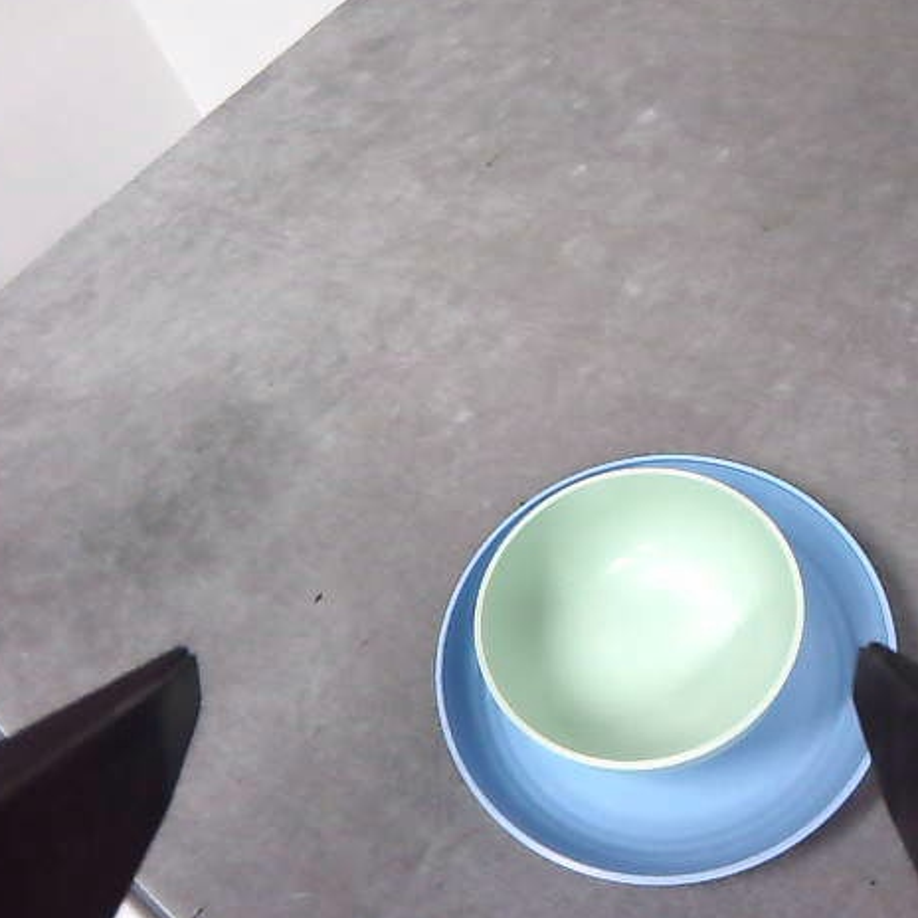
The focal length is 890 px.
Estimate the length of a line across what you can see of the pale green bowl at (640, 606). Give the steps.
Actual size ≈ 13.6 cm
Opposite edges: (475, 619), (802, 619)
Size in pixels = 802 − 475 = 327 px
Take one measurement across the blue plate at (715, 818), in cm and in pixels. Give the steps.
Actual size ≈ 19.8 cm
Opposite edges: (614, 879), (708, 460)
Size in pixels = √((708 − 614)² + (879 − 460)²) = 429 px
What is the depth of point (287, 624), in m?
0.48
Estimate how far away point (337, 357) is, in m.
0.60
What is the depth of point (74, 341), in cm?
68.8
